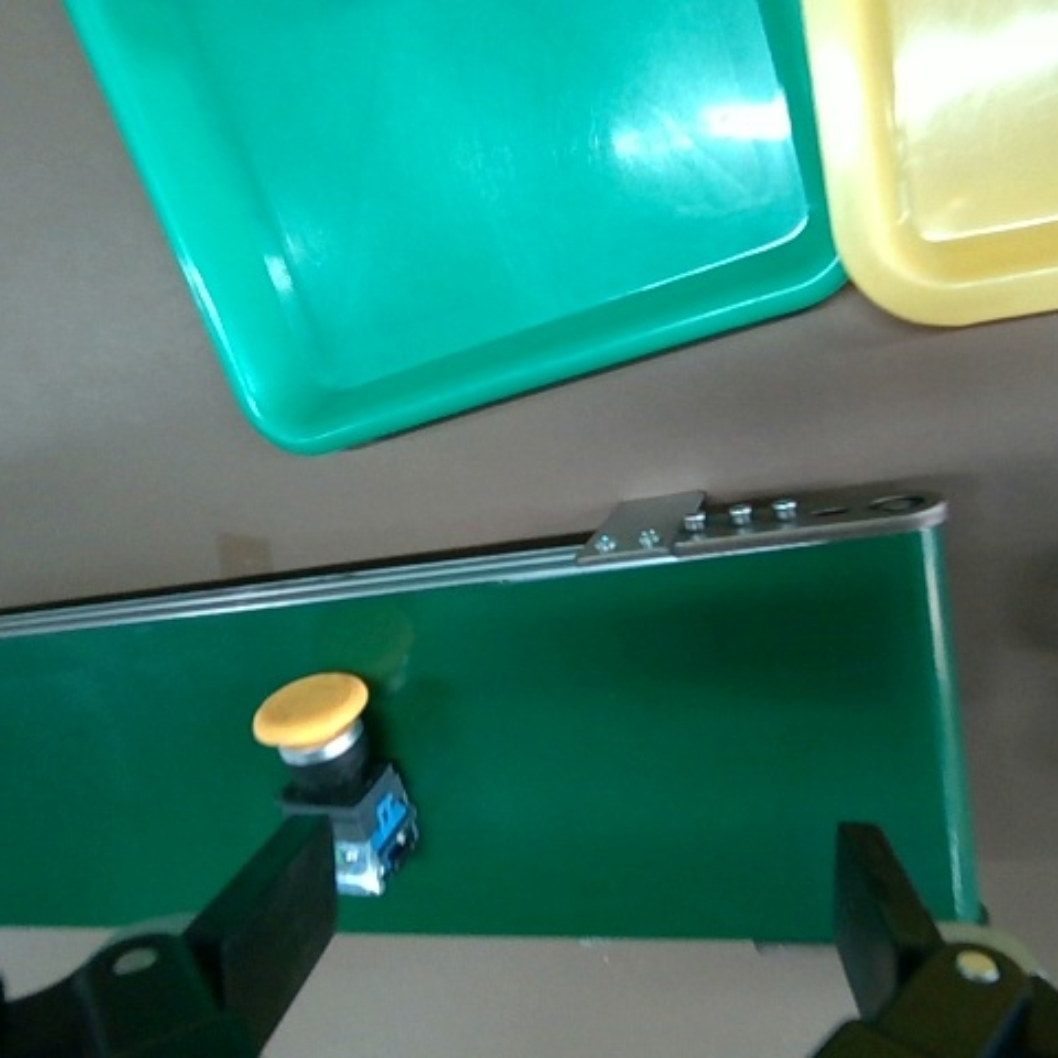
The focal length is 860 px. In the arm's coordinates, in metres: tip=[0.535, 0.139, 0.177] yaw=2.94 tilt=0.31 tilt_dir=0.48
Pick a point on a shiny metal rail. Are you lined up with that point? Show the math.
Shiny metal rail: at (765, 521)
Where the gripper would land: (700, 610)
Offset right in the picture ≈ 0.020 m
Offset up in the picture ≈ 0.029 m
Picture right, in the arm's axes = (cos(yaw), sin(yaw)) = (cos(2.94), sin(2.94)) = (-0.980, 0.200)
Picture up, in the arm's axes = (-sin(yaw), cos(yaw)) = (-0.200, -0.980)
Move = offset right × picture right + offset up × picture up = 0.020 × (-0.980, 0.200) + 0.029 × (-0.200, -0.980) = (-0.025, -0.024) m
Goal = tip + move = (0.535, 0.139) + (-0.025, -0.024) = (0.510, 0.115) m
Length of the move = √((-0.025)² + (-0.024)²) = 0.035 m
Lined up (within 0.02 m)? 0.035 ≥ 0.02, so no
